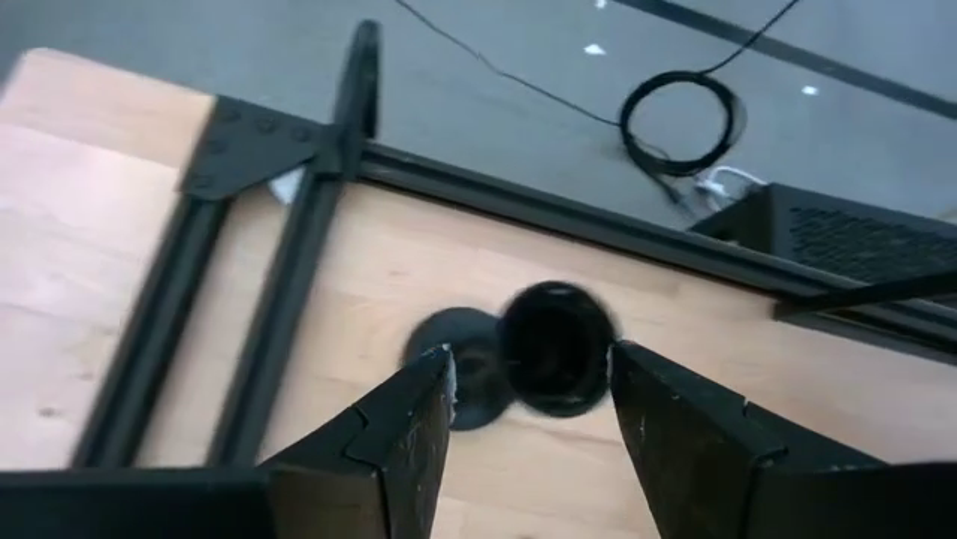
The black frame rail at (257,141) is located 21.7 cm from the end effector's fingertips.
